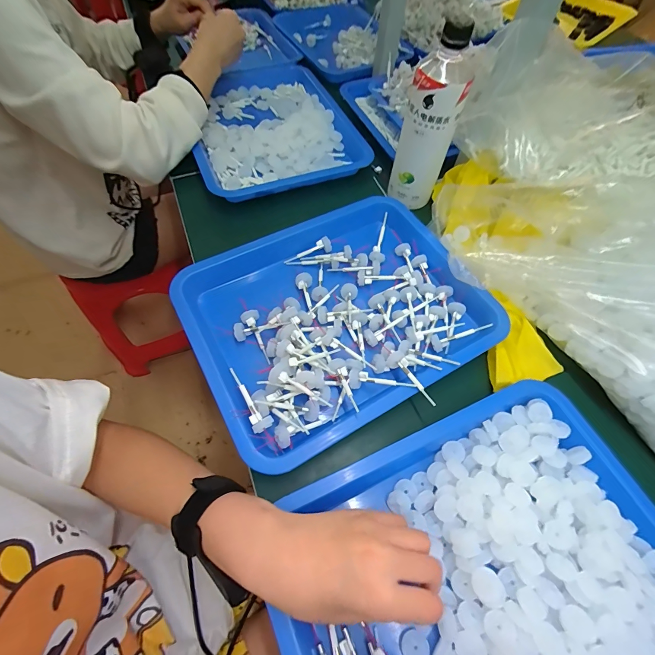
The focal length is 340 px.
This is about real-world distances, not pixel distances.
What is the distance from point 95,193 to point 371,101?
1.823ft

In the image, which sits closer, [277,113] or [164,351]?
[277,113]

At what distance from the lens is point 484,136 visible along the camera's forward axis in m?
0.45

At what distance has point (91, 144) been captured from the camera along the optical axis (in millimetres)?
460

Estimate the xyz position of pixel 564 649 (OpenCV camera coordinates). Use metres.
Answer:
(0.173, 0.235, 0.246)

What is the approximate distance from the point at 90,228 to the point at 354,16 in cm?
82.2

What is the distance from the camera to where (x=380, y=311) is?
413 mm

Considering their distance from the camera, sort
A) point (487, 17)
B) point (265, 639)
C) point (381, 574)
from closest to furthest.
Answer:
point (381, 574) → point (265, 639) → point (487, 17)

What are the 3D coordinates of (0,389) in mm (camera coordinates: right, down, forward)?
(-242, 46, 249)

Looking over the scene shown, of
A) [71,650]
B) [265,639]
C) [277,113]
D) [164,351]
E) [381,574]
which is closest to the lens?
[381,574]

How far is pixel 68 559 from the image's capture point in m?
0.26

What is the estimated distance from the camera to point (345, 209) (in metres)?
0.47

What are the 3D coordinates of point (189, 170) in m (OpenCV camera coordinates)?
(-0.219, -0.249, 0.534)

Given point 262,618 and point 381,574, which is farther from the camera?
point 262,618

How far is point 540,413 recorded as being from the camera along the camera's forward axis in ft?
1.11

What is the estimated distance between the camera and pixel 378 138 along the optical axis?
60.9 cm

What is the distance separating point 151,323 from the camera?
4.240 feet

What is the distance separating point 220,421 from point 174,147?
81.0cm

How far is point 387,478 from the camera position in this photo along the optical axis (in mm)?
325

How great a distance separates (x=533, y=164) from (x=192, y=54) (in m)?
0.52

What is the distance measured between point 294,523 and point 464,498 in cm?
14.6

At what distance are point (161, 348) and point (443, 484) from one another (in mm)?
1015
